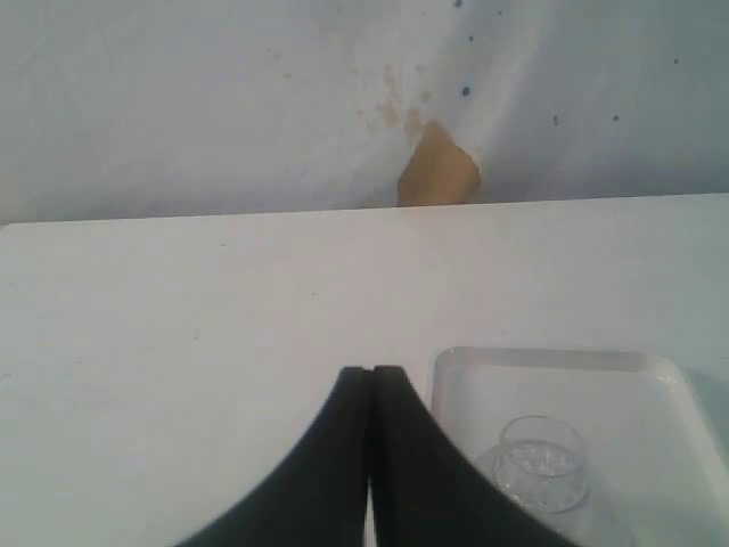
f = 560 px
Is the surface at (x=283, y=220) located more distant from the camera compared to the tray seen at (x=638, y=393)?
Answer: Yes
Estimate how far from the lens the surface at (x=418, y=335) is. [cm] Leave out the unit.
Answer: 47.2
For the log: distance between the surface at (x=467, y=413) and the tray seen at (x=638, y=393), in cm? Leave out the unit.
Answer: 11.8
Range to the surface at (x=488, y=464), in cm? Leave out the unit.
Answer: 34.1
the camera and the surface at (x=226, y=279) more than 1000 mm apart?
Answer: No
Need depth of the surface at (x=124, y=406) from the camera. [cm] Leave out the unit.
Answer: 42.9
